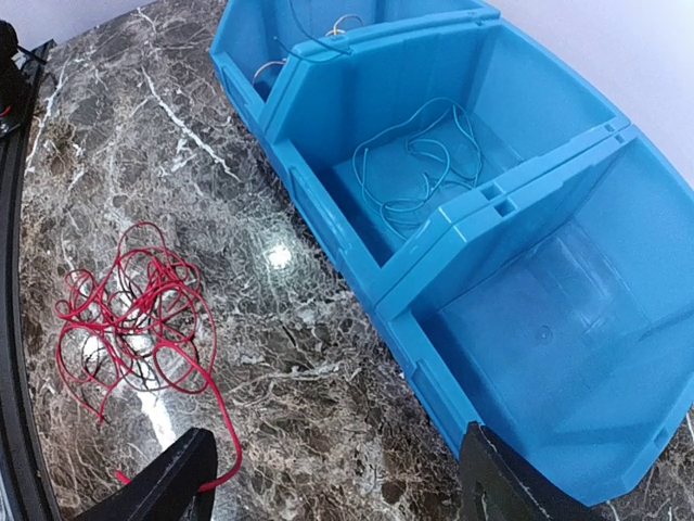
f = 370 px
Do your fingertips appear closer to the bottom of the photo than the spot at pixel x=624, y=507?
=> no
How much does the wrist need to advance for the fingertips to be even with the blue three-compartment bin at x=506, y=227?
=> 0.104 m
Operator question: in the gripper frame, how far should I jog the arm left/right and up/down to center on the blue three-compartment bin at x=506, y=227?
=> 0.086 m to the right, then 0.027 m up
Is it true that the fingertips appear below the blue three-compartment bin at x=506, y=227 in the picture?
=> yes
